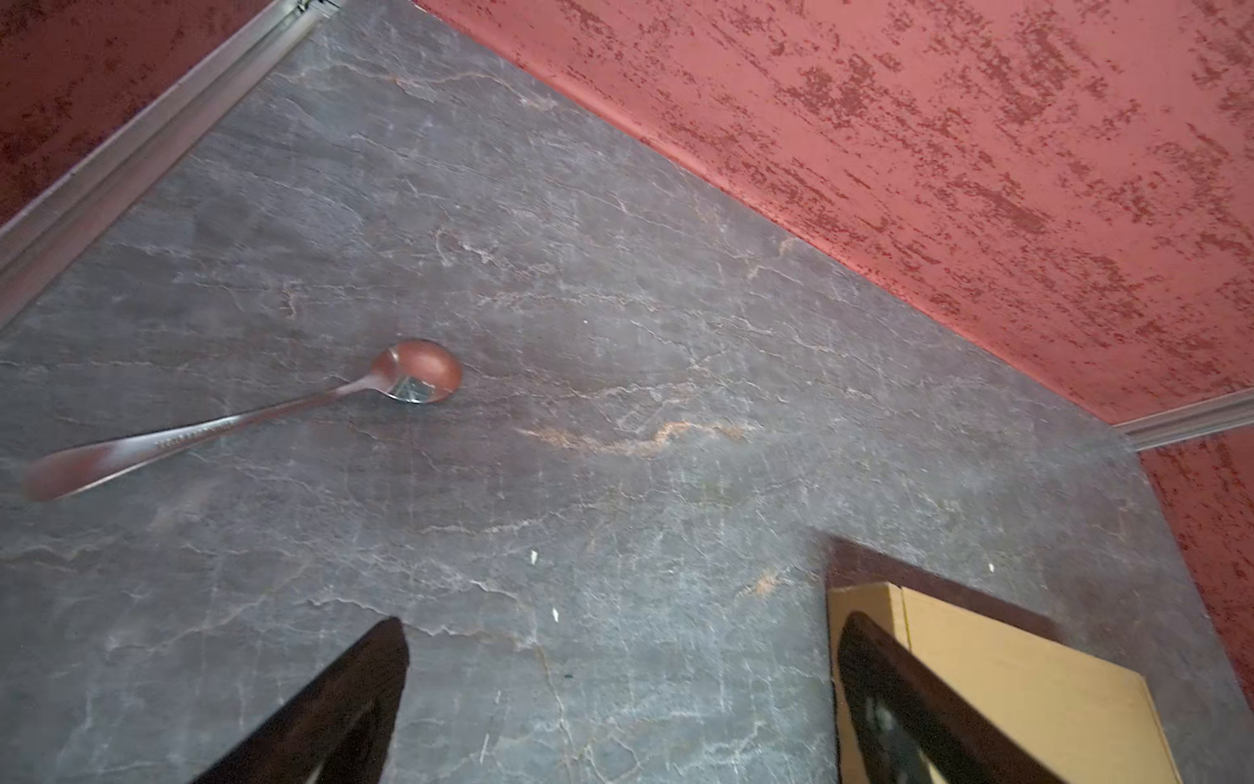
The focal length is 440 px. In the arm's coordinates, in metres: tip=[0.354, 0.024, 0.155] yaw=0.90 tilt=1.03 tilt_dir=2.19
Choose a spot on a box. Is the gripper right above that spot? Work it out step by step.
Box: at (1073, 706)
Where the gripper would land: (488, 648)
Gap right in the picture ≈ 0.383 m
Gap up in the picture ≈ -0.034 m
Picture right, in the arm's axes = (cos(yaw), sin(yaw)) = (cos(0.90), sin(0.90)) = (0.622, 0.783)
Picture up, in the arm's axes = (-sin(yaw), cos(yaw)) = (-0.783, 0.622)
Move = gap right × picture right + gap up × picture up = 0.383 × (0.622, 0.783) + (-0.034) × (-0.783, 0.622) = (0.265, 0.279) m
New position = tip + move = (0.354, 0.024) + (0.265, 0.279) = (0.619, 0.303) m
Length of the move = √(0.265² + 0.279²) = 0.385 m
Lined up (within 0.02 m)? 0.385 ≥ 0.02, so no
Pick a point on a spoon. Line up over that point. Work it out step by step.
Spoon: at (415, 371)
Where the gripper would land: (488, 648)
Gap right in the picture ≈ -0.058 m
Gap up in the picture ≈ 0.123 m
Picture right, in the arm's axes = (cos(yaw), sin(yaw)) = (cos(0.90), sin(0.90)) = (0.622, 0.783)
Picture up, in the arm's axes = (-sin(yaw), cos(yaw)) = (-0.783, 0.622)
Move = gap right × picture right + gap up × picture up = -0.058 × (0.622, 0.783) + 0.123 × (-0.783, 0.622) = (-0.132, 0.031) m
New position = tip + move = (0.354, 0.024) + (-0.132, 0.031) = (0.222, 0.055) m
Length of the move = √((-0.132)² + 0.031²) = 0.136 m
Already lined up (within 0.02 m)? 0.136 ≥ 0.02, so no
